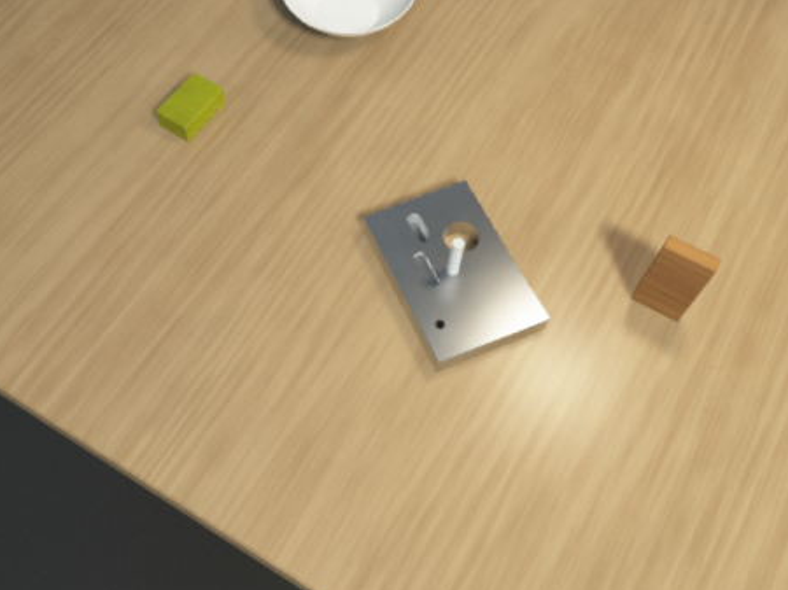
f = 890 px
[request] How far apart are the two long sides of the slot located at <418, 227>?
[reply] 1cm.
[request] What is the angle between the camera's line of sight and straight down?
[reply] 27 deg.
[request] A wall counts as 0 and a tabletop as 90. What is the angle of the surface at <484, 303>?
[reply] 90 deg.
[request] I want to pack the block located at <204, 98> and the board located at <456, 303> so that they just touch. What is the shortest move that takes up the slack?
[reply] 18cm.
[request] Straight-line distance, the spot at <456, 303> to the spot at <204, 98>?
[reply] 29cm.
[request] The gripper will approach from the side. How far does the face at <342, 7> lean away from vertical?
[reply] 90 deg.
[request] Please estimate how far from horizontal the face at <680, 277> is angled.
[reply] 90 deg.
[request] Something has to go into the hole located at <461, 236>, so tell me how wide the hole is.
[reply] 3cm.
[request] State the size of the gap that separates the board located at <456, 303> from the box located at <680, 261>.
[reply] 8cm.
